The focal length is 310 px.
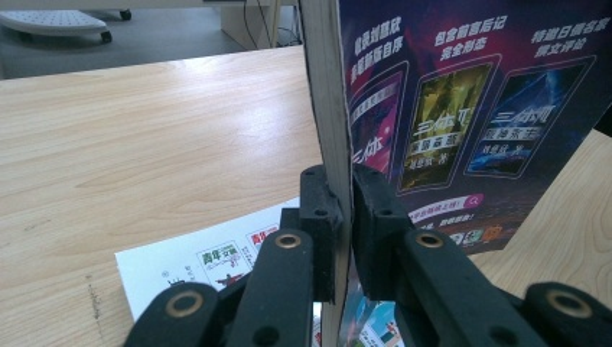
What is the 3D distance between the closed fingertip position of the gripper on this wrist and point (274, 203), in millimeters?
149

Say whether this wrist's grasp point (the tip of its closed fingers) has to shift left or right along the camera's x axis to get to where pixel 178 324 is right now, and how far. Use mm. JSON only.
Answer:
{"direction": "left", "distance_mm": 31}

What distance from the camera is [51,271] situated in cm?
18.5

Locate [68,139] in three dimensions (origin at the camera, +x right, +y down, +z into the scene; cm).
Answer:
(-20.4, -2.9, 26.6)

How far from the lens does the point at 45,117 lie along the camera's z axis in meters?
0.28

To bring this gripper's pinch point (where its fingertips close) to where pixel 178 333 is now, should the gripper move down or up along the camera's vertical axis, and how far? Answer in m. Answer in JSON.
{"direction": "down", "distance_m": 0.018}

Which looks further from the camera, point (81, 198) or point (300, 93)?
point (300, 93)

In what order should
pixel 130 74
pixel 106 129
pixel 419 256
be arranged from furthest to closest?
1. pixel 130 74
2. pixel 106 129
3. pixel 419 256

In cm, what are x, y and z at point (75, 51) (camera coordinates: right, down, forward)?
(-104.5, -55.4, 140.6)

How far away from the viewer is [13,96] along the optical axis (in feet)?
0.97

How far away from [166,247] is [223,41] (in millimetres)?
1795

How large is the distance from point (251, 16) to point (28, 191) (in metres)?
1.54

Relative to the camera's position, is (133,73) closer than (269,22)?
Yes

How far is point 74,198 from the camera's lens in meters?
0.22

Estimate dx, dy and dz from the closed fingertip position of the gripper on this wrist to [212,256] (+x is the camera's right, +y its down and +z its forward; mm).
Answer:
(-66, 42, 74)

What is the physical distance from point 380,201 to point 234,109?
0.29m

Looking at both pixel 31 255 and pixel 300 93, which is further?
pixel 300 93

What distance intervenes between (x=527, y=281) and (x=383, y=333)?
14.5 centimetres

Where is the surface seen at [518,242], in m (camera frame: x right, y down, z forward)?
(0.188, 0.061, 0.275)

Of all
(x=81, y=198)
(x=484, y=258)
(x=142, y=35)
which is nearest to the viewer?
(x=81, y=198)

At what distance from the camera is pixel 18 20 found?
131.9 cm

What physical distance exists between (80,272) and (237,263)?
9.6cm

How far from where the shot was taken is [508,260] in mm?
257

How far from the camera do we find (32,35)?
1.44 m

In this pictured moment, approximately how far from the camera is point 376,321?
185mm

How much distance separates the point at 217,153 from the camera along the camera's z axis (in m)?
0.29

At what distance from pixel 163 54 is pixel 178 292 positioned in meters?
1.73
